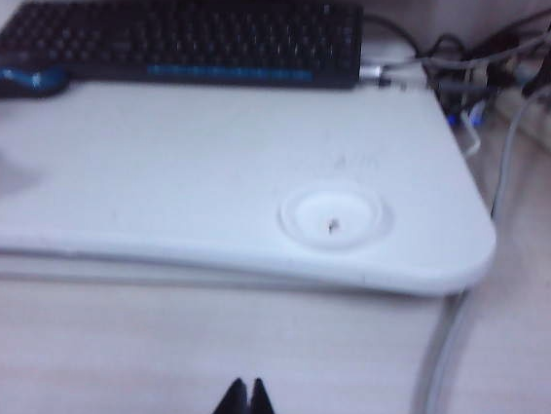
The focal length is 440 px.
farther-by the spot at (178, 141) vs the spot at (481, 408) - 15 centimetres
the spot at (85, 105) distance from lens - 46 centimetres
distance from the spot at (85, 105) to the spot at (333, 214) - 30 centimetres
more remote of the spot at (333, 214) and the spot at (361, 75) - The spot at (361, 75)
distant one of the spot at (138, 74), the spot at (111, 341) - The spot at (138, 74)
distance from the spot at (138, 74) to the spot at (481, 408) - 45 centimetres
